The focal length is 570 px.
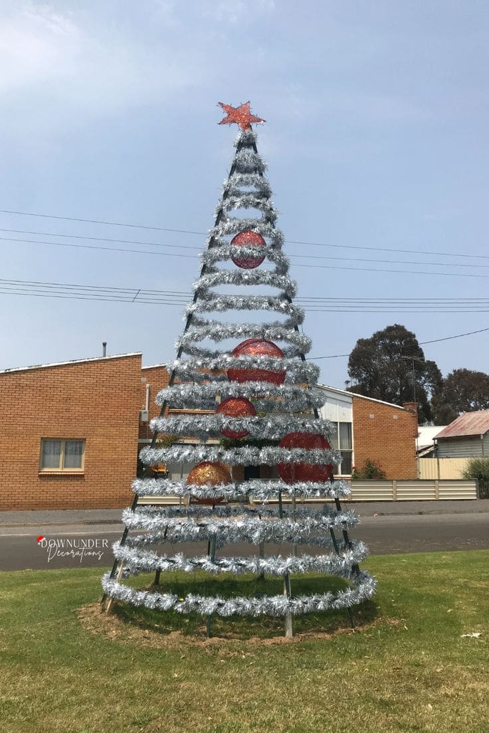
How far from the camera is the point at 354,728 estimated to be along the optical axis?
12.1 ft

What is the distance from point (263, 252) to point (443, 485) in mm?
20746

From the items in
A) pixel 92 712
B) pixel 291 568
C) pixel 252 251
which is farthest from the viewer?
pixel 252 251

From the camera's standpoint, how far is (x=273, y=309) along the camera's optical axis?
6.80 m

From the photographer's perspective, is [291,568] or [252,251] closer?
[291,568]

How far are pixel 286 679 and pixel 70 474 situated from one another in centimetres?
1703

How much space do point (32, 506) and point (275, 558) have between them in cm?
1602

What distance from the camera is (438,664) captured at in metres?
4.82

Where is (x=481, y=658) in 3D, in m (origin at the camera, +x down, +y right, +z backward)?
(2.54, 2.05, -4.98)

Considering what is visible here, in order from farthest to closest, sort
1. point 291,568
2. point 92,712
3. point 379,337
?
1. point 379,337
2. point 291,568
3. point 92,712

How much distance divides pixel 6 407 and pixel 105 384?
342cm

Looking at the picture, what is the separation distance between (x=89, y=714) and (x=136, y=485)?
265cm

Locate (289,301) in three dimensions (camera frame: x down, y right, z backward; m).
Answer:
(-0.78, 0.54, -6.89)

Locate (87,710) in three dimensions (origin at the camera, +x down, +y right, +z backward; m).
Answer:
(2.38, -1.08, -3.96)

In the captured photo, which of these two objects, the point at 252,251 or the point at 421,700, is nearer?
the point at 421,700

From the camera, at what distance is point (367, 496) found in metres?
23.6

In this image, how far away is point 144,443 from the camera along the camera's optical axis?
22.5 metres

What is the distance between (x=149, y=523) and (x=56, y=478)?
15.2 meters

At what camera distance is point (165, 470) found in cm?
2116

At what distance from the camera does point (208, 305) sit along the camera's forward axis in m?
6.81

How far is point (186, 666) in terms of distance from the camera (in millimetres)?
4816

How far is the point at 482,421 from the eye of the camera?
36.4 m

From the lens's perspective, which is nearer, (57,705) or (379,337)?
(57,705)
